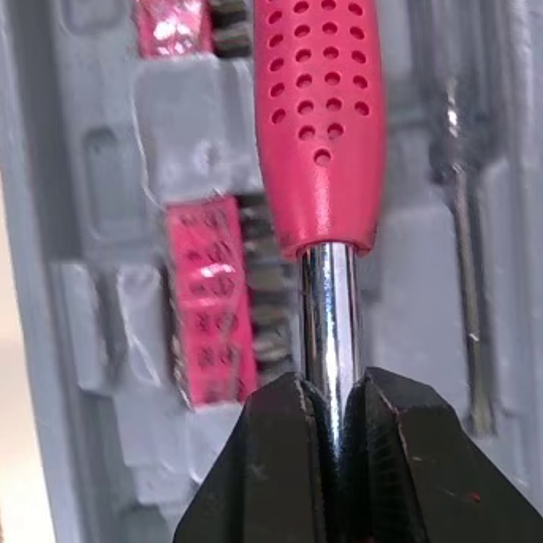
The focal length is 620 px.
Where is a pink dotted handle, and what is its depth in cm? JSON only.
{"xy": [320, 114], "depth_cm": 10.3}
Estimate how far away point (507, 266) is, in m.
0.132
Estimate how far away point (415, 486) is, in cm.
6.5
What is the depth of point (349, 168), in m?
0.102
